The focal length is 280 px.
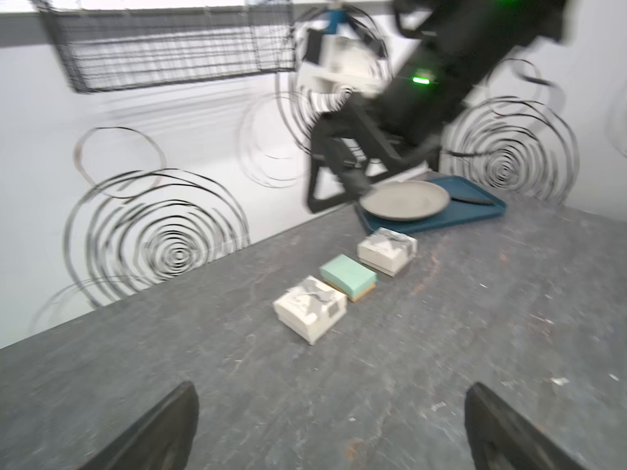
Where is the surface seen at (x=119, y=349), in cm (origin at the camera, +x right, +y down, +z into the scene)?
(-28.3, 15.7, 43.0)

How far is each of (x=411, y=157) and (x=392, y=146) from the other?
0.021m

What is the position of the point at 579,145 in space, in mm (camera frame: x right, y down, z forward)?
(564, -178, 545)

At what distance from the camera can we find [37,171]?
1.506ft

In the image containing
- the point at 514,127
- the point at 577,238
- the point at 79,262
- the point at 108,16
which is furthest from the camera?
the point at 514,127

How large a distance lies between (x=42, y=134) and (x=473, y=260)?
0.710m

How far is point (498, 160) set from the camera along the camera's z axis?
705 mm

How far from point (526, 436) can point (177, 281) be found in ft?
1.897

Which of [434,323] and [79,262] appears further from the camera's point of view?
[79,262]

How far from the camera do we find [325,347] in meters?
0.371

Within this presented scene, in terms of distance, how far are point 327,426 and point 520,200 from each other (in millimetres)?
615

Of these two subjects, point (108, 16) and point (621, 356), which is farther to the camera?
point (108, 16)

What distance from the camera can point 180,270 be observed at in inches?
24.06

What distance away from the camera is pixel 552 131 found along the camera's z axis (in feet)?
1.892

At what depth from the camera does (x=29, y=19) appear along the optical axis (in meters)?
0.399

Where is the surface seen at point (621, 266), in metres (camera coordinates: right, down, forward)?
(0.477, 0.045, 0.394)

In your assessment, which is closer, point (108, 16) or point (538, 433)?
point (538, 433)

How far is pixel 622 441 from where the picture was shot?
0.229 metres

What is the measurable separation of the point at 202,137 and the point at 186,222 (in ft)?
0.542

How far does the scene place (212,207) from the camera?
0.606 meters

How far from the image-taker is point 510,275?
418 mm

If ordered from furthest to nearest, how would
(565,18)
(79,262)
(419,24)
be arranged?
(79,262) → (419,24) → (565,18)

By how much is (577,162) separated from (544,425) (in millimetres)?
562
